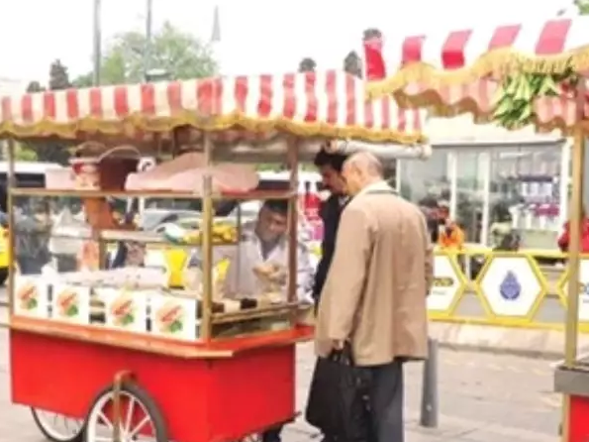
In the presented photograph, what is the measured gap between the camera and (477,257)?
1197cm

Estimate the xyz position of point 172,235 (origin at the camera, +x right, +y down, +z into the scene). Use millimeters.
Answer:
(-700, 83, 5288)

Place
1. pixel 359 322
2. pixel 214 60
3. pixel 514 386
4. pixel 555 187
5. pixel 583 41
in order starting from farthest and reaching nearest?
1. pixel 214 60
2. pixel 555 187
3. pixel 514 386
4. pixel 359 322
5. pixel 583 41

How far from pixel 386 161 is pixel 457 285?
503cm

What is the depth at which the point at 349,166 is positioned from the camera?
4.70 metres

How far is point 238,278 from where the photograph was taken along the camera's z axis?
5309mm

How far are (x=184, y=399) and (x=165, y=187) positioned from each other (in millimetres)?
1137

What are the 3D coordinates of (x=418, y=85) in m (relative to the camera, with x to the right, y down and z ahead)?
(0.60, -0.65, 4.51)

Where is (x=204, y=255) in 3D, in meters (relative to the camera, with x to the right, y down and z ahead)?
(-0.47, 0.18, 4.77)

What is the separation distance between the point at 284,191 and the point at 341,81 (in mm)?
754

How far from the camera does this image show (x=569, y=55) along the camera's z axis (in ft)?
11.6

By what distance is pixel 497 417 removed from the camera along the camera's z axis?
6944mm

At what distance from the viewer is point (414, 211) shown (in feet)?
15.3

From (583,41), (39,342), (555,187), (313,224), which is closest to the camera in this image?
(583,41)

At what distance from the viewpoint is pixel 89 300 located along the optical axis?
17.1ft

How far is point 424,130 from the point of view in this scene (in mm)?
5822

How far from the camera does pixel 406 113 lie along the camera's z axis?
5.52m

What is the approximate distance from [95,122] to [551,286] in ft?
24.2

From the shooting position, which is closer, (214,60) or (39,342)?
(39,342)

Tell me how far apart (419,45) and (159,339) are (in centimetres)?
206

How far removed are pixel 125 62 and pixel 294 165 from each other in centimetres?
5681

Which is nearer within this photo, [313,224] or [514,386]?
[514,386]

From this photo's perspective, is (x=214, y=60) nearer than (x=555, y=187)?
No
